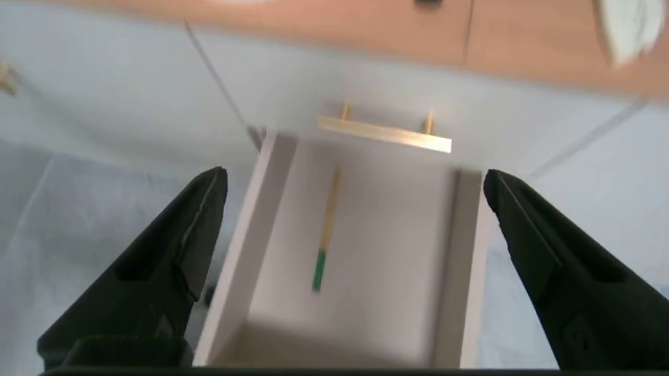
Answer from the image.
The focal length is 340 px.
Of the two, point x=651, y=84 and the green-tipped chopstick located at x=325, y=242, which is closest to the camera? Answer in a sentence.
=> Comparing point x=651, y=84 and the green-tipped chopstick located at x=325, y=242, the smaller distance from the camera belongs to point x=651, y=84.
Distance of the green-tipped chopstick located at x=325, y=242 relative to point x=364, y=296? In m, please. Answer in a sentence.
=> Going straight from point x=364, y=296 to the green-tipped chopstick located at x=325, y=242 covers 0.114m.
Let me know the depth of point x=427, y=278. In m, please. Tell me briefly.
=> The photo places point x=427, y=278 at a depth of 0.587m.
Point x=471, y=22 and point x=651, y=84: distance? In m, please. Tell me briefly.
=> Point x=471, y=22 and point x=651, y=84 sit about 0.131m from each other.
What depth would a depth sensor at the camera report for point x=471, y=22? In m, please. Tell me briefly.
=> Point x=471, y=22 appears at a camera distance of 0.260m.
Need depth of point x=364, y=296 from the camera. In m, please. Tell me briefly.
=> Point x=364, y=296 lies at roughly 0.585m from the camera.
